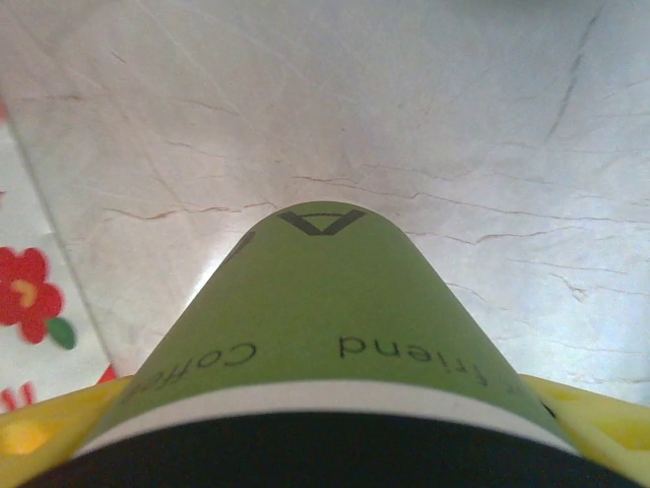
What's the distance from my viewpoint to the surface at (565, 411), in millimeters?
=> 71 mm.
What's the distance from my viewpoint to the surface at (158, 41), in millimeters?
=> 144 mm.
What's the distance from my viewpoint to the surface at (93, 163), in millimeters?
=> 161 mm.
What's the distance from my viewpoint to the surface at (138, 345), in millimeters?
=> 193 mm.
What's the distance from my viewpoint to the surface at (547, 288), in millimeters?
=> 177 mm.
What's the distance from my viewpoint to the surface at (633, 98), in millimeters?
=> 148 mm.
